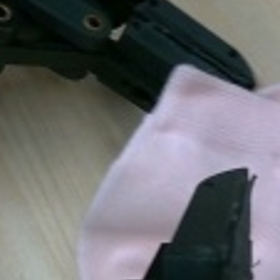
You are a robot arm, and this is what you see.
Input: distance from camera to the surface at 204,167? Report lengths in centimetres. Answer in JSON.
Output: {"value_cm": 12.8}
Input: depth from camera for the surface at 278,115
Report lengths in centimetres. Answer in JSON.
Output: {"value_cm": 14.3}
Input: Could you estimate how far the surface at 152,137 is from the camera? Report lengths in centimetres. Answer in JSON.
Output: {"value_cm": 12.4}
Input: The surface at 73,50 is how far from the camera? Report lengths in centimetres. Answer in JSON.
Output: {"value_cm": 14.9}
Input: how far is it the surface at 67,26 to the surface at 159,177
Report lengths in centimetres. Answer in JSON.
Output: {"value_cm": 4.6}
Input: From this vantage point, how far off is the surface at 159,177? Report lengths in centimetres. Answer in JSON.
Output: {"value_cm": 12.5}
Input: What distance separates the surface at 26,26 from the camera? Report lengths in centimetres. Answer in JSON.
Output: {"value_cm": 14.4}
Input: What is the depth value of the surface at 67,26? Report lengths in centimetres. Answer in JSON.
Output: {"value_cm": 14.3}
